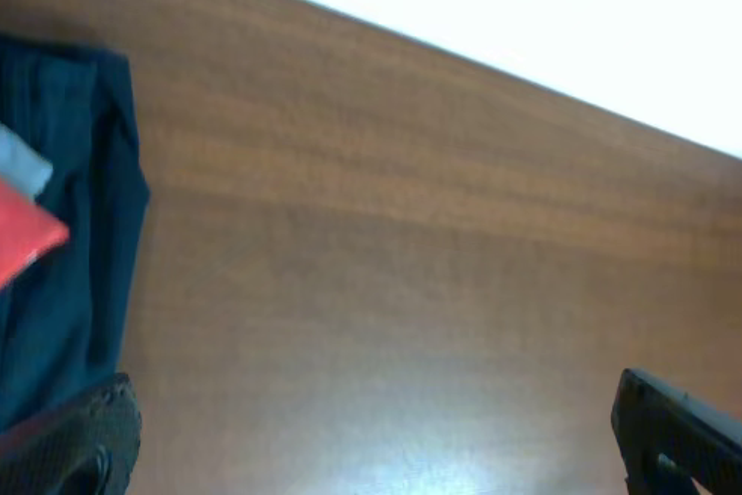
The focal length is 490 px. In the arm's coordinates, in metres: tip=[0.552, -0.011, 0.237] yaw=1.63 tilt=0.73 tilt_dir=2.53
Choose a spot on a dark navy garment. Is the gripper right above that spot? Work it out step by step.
Dark navy garment: at (38, 349)
Where the gripper would land: (189, 308)
Error right in the picture ≈ -0.074 m
Error up in the picture ≈ -0.016 m
Picture right, in the arm's axes = (cos(yaw), sin(yaw)) = (cos(1.63), sin(1.63)) = (-0.059, 0.998)
Picture up, in the arm's axes = (-sin(yaw), cos(yaw)) = (-0.998, -0.059)
Move = error right * picture right + error up * picture up = -0.074 * (-0.059, 0.998) + (-0.016) * (-0.998, -0.059) = (0.020, -0.073) m
Target = tip + move = (0.552, -0.011) + (0.020, -0.073) = (0.572, -0.084) m
Distance to move = sqrt(0.020^2 + (-0.073)^2) = 0.076 m
Lined up (within 0.02 m)? 0.076 >= 0.02, so no
